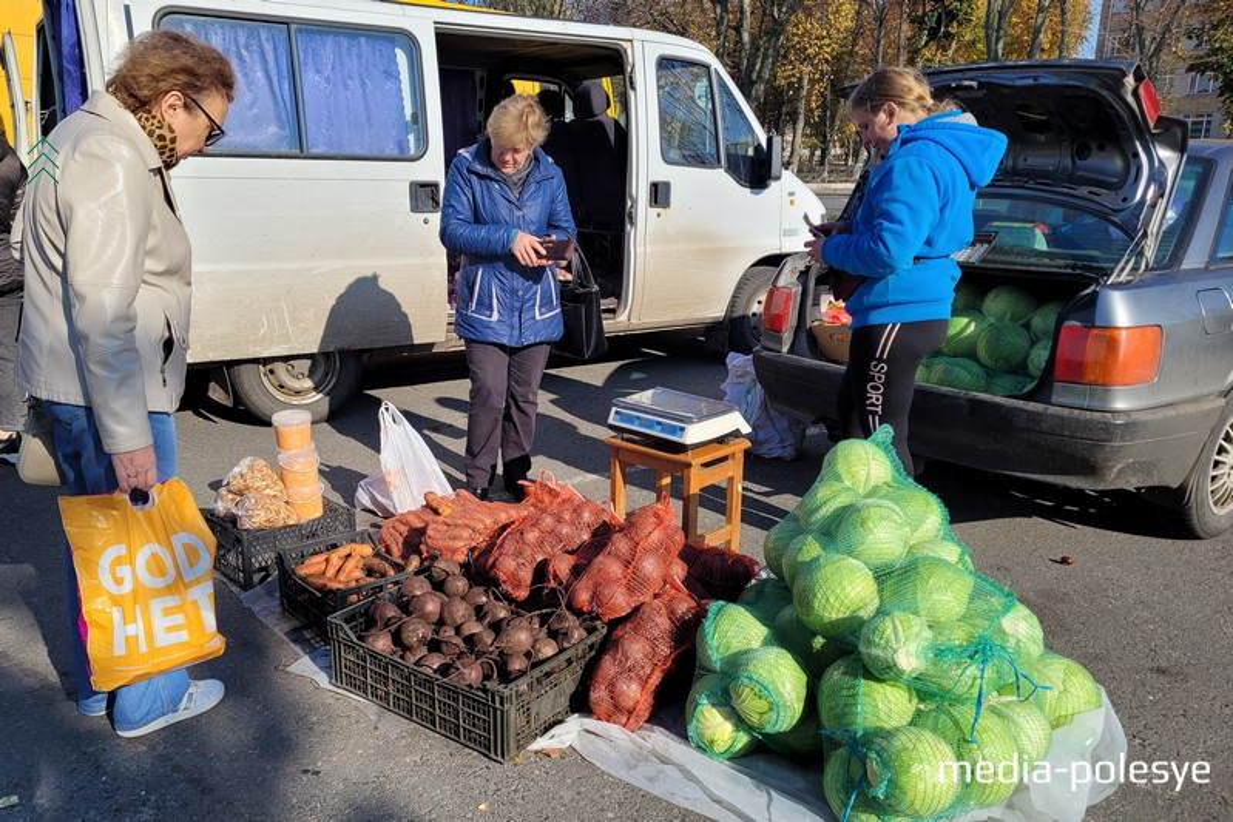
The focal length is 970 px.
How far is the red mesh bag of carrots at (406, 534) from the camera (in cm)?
422.7
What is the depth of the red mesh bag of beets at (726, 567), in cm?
374.0
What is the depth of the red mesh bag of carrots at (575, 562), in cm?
364.8
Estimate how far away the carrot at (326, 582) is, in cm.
378.7
